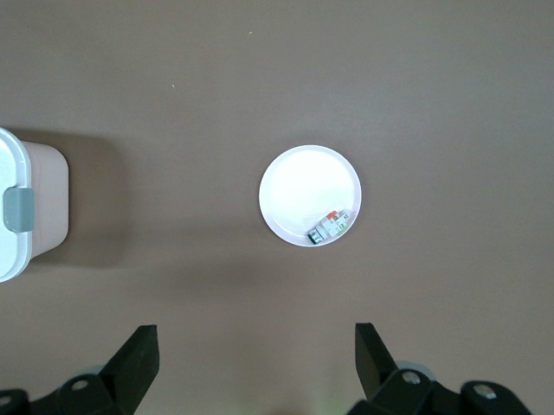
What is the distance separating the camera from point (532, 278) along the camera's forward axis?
2.061 feet

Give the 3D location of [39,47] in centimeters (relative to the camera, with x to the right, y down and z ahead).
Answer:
(-43.9, -29.7, 60.8)

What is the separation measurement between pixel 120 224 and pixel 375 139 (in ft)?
1.662

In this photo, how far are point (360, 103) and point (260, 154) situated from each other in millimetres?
203

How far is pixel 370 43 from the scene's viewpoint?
0.587m

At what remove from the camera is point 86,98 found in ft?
2.024

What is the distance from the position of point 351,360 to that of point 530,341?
0.345 m

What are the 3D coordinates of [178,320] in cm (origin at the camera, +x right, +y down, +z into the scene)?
(-19.9, 22.2, 66.4)

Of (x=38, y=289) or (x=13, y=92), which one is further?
(x=38, y=289)

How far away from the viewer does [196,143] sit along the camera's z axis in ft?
2.034

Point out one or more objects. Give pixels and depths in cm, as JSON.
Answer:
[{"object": "white lidded box", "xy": [22, 208], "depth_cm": 47.9}]

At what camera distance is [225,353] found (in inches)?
26.36

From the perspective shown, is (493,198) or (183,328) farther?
(183,328)

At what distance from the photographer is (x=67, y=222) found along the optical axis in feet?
2.102

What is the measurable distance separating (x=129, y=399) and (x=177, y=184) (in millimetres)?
541

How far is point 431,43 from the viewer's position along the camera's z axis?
58.3 cm

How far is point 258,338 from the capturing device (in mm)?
663
